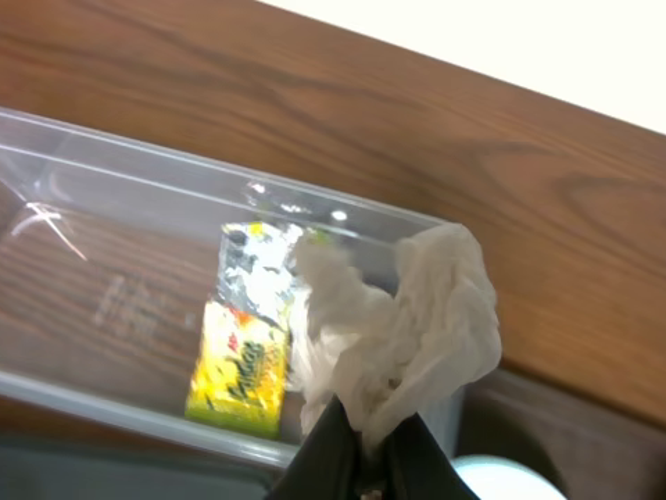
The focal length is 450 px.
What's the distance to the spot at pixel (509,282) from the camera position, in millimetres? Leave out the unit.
331
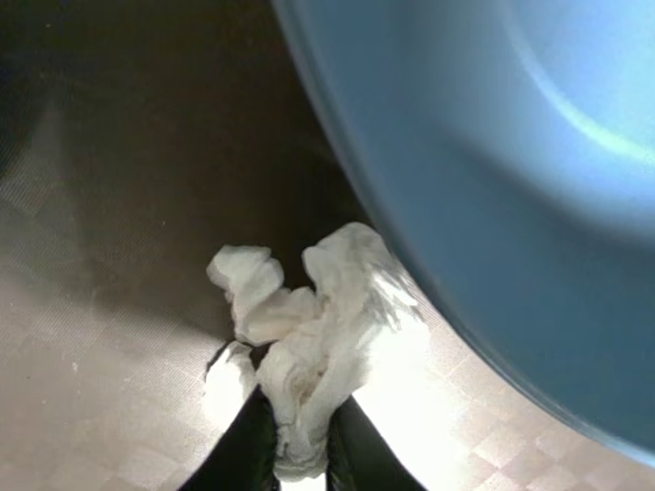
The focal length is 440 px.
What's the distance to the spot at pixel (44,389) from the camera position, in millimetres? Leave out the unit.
101
